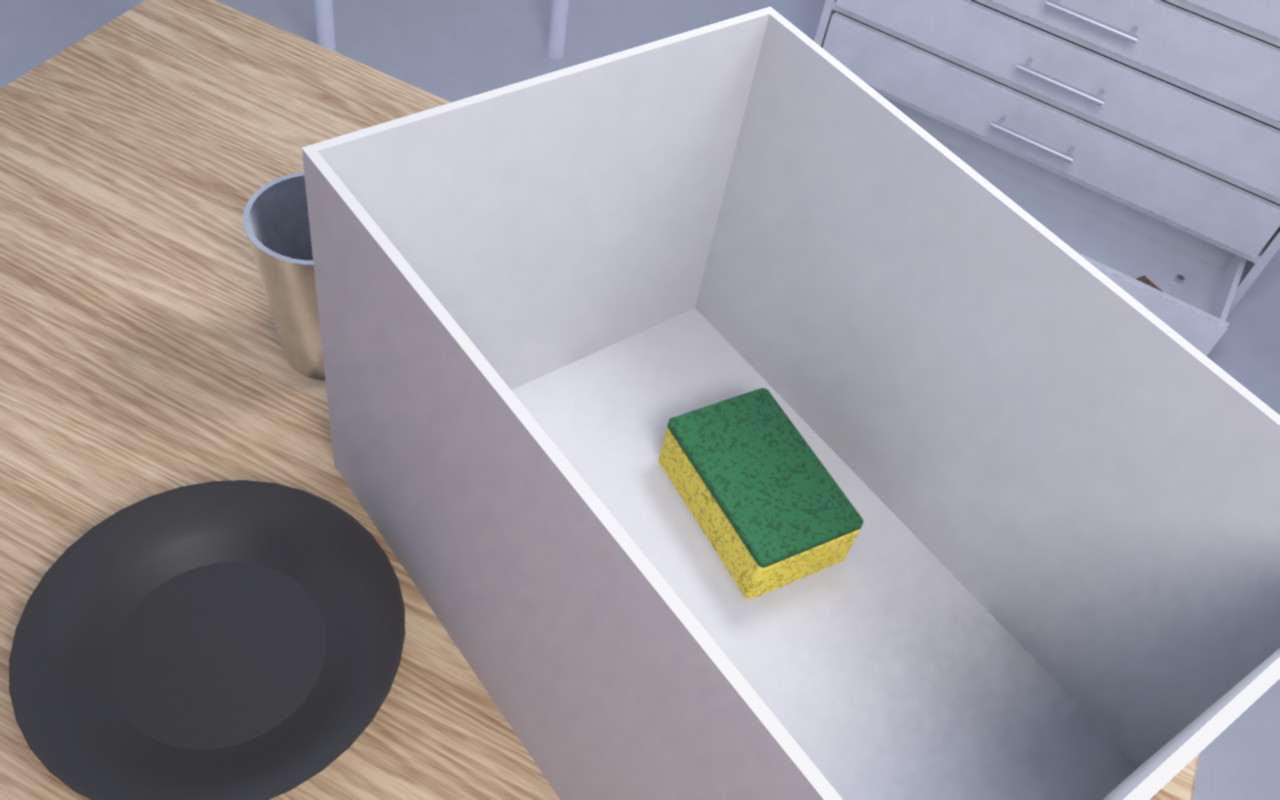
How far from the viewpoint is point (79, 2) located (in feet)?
6.186

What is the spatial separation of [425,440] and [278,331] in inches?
8.26

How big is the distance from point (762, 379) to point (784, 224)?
0.376ft

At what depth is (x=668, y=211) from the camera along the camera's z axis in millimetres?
661

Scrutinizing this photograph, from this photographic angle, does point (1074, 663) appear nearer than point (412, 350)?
No

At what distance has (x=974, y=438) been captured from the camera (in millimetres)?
592

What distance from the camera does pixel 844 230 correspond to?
610 mm

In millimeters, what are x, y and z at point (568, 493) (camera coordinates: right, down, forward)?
(-24, 32, 390)

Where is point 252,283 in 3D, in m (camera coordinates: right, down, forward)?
(-0.242, -0.073, 0.720)

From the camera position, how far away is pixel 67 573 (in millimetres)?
556

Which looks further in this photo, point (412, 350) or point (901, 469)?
point (901, 469)

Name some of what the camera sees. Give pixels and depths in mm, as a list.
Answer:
- sponge [758, 492]: 618 mm

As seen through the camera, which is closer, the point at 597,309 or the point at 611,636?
the point at 611,636

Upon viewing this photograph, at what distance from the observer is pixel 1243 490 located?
476 millimetres

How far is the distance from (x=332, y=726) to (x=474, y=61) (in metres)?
1.584

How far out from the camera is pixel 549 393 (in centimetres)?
69.3

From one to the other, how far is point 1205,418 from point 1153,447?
0.031 meters

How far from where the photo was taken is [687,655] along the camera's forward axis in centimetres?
36.4
